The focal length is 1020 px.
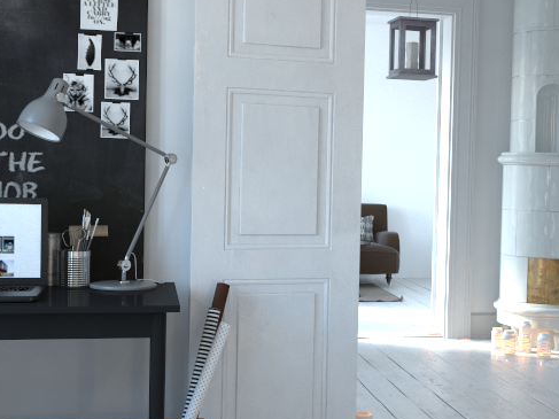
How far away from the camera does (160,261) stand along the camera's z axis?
3.98 m

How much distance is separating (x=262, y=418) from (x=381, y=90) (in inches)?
302

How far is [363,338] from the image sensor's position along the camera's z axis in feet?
23.6

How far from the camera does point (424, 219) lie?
1131 cm

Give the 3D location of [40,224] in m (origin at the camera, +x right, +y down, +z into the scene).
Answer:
(-0.80, 0.05, 3.54)

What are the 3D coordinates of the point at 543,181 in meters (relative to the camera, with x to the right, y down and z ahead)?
(1.78, -0.19, 6.72)

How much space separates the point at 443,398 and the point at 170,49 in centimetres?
245

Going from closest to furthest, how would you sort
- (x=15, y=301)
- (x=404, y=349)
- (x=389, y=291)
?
(x=15, y=301) → (x=404, y=349) → (x=389, y=291)

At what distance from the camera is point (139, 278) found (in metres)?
3.91

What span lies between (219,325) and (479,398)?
7.13 feet

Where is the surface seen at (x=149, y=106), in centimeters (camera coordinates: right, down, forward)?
(-49, -39, 395)

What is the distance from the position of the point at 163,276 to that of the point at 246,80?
814mm

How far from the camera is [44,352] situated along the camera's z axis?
12.9ft

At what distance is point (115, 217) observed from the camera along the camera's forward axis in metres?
3.89

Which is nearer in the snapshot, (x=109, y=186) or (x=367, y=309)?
(x=109, y=186)

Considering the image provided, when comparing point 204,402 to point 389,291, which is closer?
point 204,402

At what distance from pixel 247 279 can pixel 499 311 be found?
3.58 m

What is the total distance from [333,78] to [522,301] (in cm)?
342

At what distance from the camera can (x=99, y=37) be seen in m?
3.86

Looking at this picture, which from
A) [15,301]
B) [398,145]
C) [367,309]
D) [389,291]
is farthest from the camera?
[398,145]

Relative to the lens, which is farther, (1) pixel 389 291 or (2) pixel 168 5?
(1) pixel 389 291

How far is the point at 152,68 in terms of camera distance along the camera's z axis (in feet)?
12.9

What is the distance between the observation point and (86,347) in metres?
3.96
